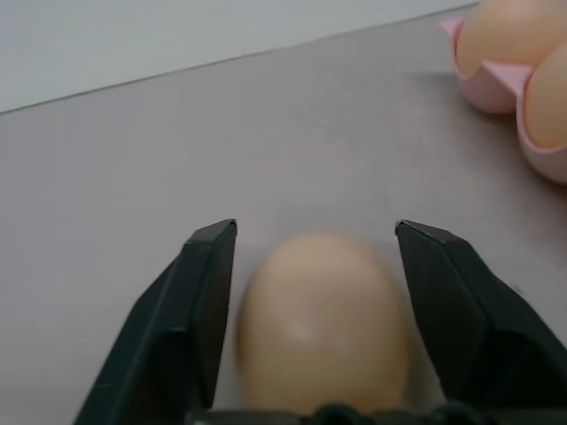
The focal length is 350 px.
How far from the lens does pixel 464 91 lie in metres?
0.15

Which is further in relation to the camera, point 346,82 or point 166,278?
point 346,82

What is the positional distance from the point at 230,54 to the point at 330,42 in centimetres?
5.6

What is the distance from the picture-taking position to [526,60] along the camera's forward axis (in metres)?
0.12

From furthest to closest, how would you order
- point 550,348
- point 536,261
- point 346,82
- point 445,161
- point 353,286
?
point 346,82 > point 445,161 > point 536,261 > point 353,286 > point 550,348

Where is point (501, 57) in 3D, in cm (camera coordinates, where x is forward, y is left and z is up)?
(12.2, -7.7, 5.5)

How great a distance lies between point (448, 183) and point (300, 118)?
0.07m

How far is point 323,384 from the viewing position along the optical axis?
0.07m

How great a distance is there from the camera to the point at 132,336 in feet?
0.20

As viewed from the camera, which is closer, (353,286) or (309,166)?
(353,286)

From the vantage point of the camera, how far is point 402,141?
144mm

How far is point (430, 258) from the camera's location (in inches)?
3.20

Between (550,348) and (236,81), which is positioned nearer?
(550,348)

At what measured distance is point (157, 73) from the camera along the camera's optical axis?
18.5 cm

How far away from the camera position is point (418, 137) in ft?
0.47

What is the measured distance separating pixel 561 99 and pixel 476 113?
2.02 inches

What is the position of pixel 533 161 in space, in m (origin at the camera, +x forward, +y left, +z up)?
(0.118, -0.086, 0.018)

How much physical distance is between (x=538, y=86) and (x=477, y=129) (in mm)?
37

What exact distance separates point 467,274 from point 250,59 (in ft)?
0.53

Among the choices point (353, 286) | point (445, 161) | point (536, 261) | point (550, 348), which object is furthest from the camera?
point (445, 161)

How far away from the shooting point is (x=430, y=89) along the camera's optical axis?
0.536 feet

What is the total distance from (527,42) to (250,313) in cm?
12.8

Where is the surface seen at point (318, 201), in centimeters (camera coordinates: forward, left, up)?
(12.5, -1.2, 0.4)
